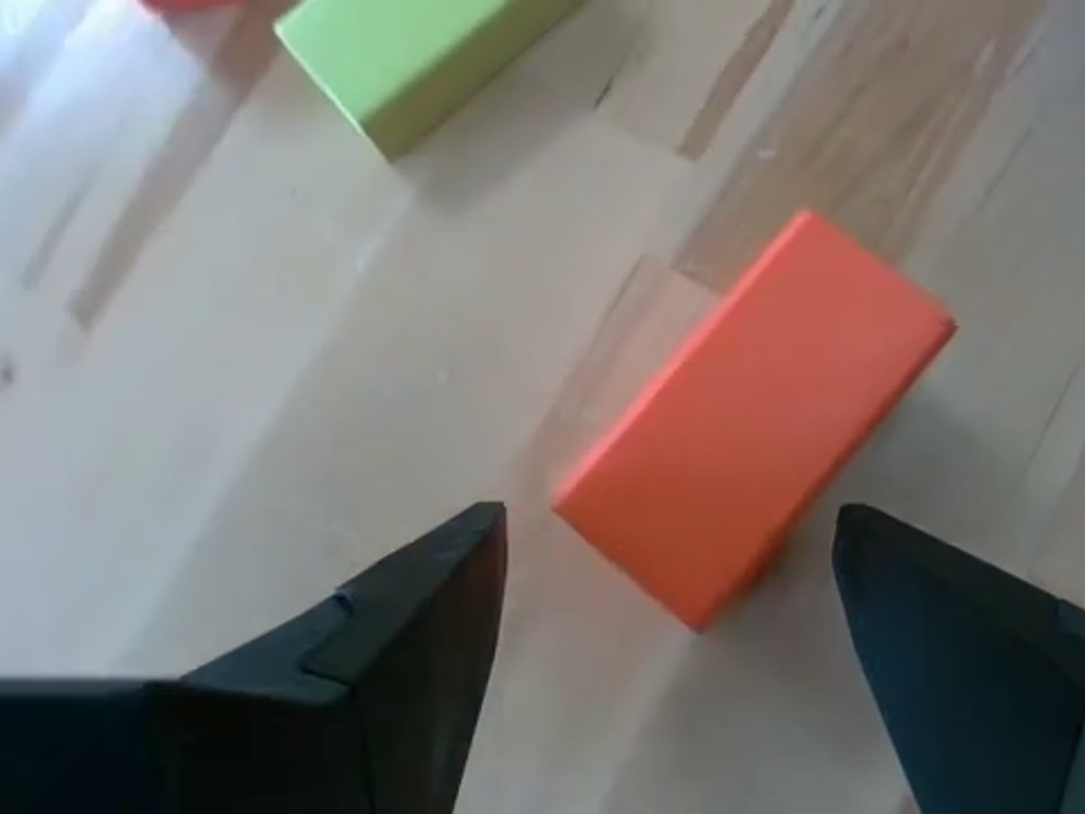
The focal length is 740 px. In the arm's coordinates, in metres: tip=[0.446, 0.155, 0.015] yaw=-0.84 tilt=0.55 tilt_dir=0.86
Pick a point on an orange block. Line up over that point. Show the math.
Orange block: pixel (756, 417)
Where the gripper would land: (685, 541)
Offset right in the picture ~ 0.010 m
Offset up in the picture ~ 0.017 m
Picture right, in the arm's axes = (cos(yaw), sin(yaw)) = (cos(-0.84), sin(-0.84)) = (0.667, -0.745)
Picture up, in the arm's axes = (-sin(yaw), cos(yaw)) = (0.745, 0.667)
Move = offset right * picture right + offset up * picture up = 0.010 * (0.667, -0.745) + 0.017 * (0.745, 0.667) = (0.019, 0.004) m
New position = tip + move = (0.446, 0.155) + (0.019, 0.004) = (0.465, 0.159) m
Length of the move = sqrt(0.019**2 + 0.004**2) = 0.019 m
Lined up before the move (within 0.02 m)? 0.019 < 0.02, so yes
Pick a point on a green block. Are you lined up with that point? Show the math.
Green block: pixel (423, 55)
Where the gripper would land: (685, 541)
Offset right in the picture ~ -0.047 m
Offset up in the picture ~ 0.089 m
Picture right, in the arm's axes = (cos(yaw), sin(yaw)) = (cos(-0.84), sin(-0.84)) = (0.667, -0.745)
Picture up, in the arm's axes = (-sin(yaw), cos(yaw)) = (0.745, 0.667)
Move = offset right * picture right + offset up * picture up = -0.047 * (0.667, -0.745) + 0.089 * (0.745, 0.667) = (0.035, 0.094) m
New position = tip + move = (0.446, 0.155) + (0.035, 0.094) = (0.481, 0.249) m
Length of the move = sqrt(0.035**2 + 0.094**2) = 0.100 m
Lined up (within 0.02 m)? 0.100 >= 0.02, so no
